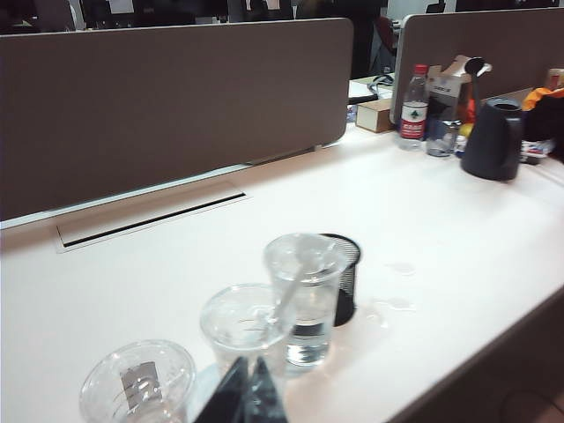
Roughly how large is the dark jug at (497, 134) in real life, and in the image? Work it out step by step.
Real size ≈ 19.6 cm
Endpoints: (486, 178), (506, 99)
Size in the image = √((506 − 486)² + (178 − 99)²) = 81 px
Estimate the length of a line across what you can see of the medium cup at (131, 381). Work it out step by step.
Real size ≈ 9.2 cm
Endpoints: (85, 381), (194, 381)
Size in the image = 194 − 85 = 109 px
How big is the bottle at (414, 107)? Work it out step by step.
Real size ≈ 23.3 cm
Endpoints: (408, 149), (421, 64)
Size in the image = √((421 − 408)² + (149 − 64)²) = 86 px
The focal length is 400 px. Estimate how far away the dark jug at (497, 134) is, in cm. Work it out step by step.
Distance from the camera = focal length × real size ÷ size in the image = 400 × 19.6 ÷ 81 = 96.8 cm
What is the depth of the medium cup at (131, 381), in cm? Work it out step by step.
Distance from the camera = focal length × real size ÷ size in the image = 400 × 9.2 ÷ 109 = 33.8 cm
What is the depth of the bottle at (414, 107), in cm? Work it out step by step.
Distance from the camera = focal length × real size ÷ size in the image = 400 × 23.3 ÷ 86 = 108.4 cm
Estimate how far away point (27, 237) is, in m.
0.76
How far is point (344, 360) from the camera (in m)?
0.50
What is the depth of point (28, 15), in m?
2.81
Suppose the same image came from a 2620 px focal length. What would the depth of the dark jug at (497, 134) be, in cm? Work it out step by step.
Distance from the camera = focal length × real size ÷ size in the image = 2620 × 19.6 ÷ 81 = 634.0 cm
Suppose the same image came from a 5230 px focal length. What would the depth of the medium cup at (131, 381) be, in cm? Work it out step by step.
Distance from the camera = focal length × real size ÷ size in the image = 5230 × 9.2 ÷ 109 = 441.4 cm
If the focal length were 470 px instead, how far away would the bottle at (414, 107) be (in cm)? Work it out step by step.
Distance from the camera = focal length × real size ÷ size in the image = 470 × 23.3 ÷ 86 = 127.3 cm
